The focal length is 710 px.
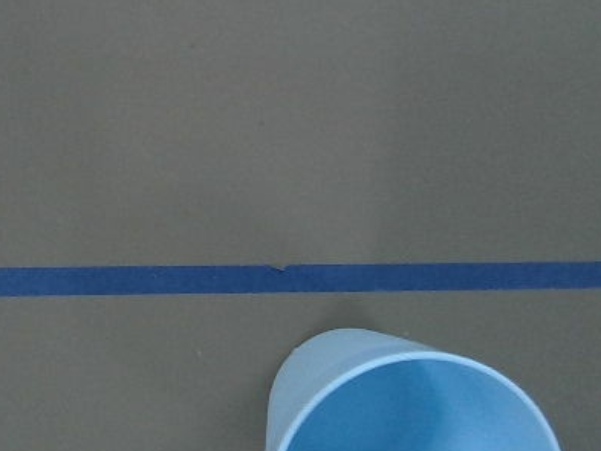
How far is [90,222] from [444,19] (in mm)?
147

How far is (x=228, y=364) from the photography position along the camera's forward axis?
257mm

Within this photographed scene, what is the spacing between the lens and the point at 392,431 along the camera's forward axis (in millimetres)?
260

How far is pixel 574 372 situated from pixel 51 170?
207 mm

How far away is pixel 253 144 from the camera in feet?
0.831

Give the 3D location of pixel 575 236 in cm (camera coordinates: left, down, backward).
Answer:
(-10.3, 0.4, -27.4)

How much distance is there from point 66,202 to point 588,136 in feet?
0.633

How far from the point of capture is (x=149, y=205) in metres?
0.249

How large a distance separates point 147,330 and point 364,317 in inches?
3.11

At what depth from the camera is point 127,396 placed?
0.252 m

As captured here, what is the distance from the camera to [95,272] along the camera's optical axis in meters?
0.247

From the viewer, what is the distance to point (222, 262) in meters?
0.254

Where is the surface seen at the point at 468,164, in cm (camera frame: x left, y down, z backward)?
(-6.2, -2.3, -26.6)

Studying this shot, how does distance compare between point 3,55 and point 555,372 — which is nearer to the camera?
point 3,55

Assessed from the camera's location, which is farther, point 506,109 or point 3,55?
point 506,109

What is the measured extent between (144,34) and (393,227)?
11.3 centimetres

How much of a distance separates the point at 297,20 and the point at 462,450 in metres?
0.156

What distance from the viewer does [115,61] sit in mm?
244

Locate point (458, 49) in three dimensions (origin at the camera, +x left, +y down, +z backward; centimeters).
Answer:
(-5.7, -6.4, -26.3)

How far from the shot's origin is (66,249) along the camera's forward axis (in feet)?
0.805

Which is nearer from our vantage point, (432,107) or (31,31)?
(31,31)
